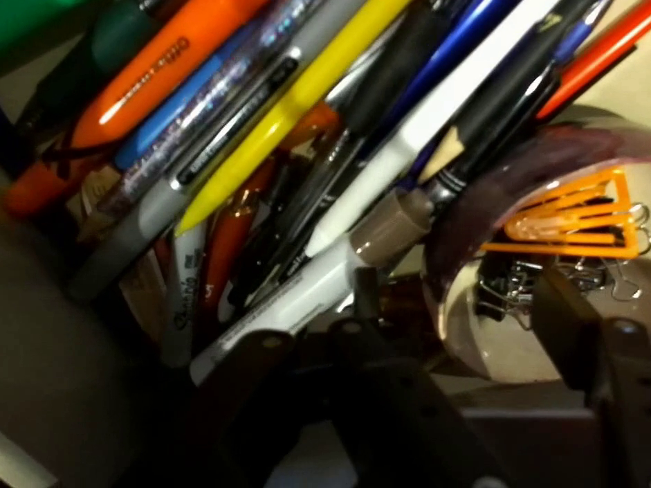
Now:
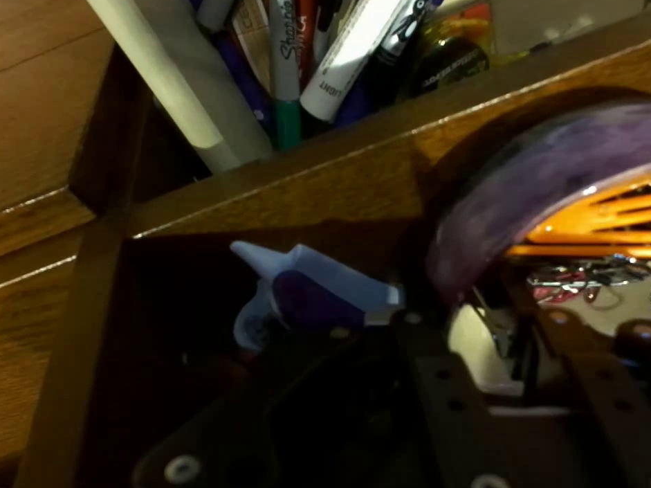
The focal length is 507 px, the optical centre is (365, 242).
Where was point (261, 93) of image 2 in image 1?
[144, 342]
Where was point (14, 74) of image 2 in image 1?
out of view
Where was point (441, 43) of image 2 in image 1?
hidden
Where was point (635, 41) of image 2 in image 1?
out of view
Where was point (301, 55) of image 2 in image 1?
[200, 319]
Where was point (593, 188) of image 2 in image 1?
moved
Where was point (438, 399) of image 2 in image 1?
on the gripper
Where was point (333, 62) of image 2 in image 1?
hidden
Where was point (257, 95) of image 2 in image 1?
[138, 345]
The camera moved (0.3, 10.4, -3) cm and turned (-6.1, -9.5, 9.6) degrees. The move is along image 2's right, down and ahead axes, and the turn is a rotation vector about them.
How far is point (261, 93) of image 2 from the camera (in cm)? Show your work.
In image 1: (144, 342)
Lens distortion: small
Without the rotation = (144, 342) rotated by (6.1, 9.5, -9.6) degrees = (254, 309)
Shift in y = 309 − 93 = 216 px
Pixels from centre = 309 − 242 = 67 px
Depth = (focal length × move down − pixels from centre × move ahead) ÷ shift = (507 × 10.4 − 67 × (-3)) ÷ 216 = (5272.8 − (-201)) ÷ 216 = 5473.8 ÷ 216 = 25.3 cm
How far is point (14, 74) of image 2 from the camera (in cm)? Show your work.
In image 1: out of view, so can't triangulate
Depth ≈ 23.5 cm
